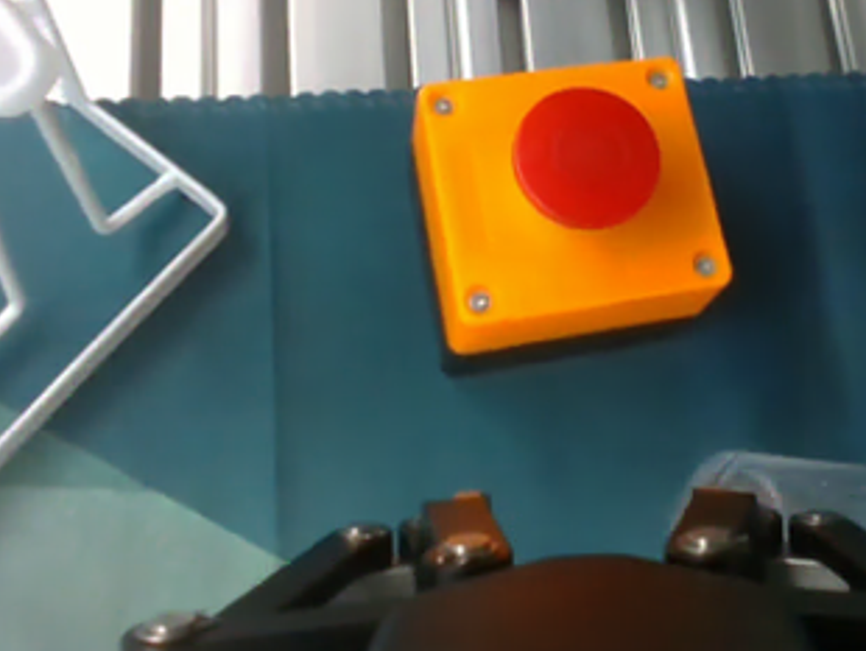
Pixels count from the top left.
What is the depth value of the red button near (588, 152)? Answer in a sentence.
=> It's 33.1 cm away.
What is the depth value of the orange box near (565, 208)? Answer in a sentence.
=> It's 32.5 cm away.
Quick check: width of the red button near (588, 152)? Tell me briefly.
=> Roughly 3.9 cm.
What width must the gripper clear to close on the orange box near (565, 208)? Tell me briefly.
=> Best guess: 8.0 cm.
